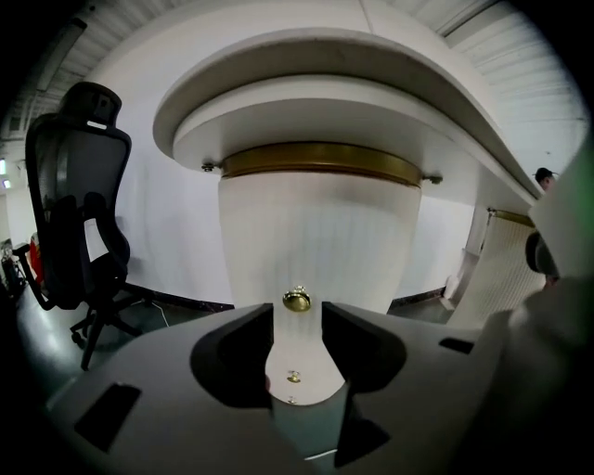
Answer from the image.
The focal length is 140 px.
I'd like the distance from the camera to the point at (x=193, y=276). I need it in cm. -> 60.4 centimetres
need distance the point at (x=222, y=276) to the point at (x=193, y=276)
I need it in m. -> 0.177 metres
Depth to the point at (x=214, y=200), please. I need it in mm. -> 510 millimetres
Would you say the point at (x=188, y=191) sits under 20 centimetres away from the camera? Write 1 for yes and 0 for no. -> 0
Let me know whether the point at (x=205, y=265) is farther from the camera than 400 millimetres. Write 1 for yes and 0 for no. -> 1
